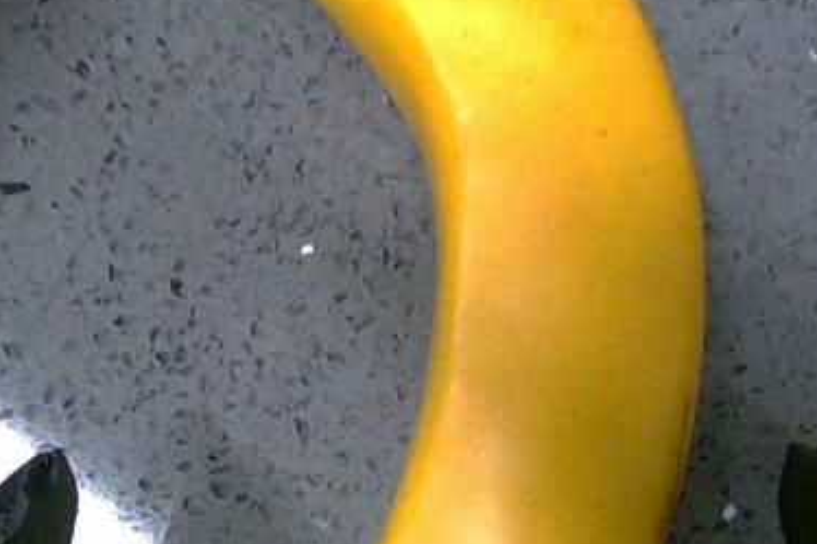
Needed: the hand-frame displacement taking the fingertips to the banana at x=547, y=219. I need it in metres. Count right and up and forward as positive. +0.020, +0.020, +0.025
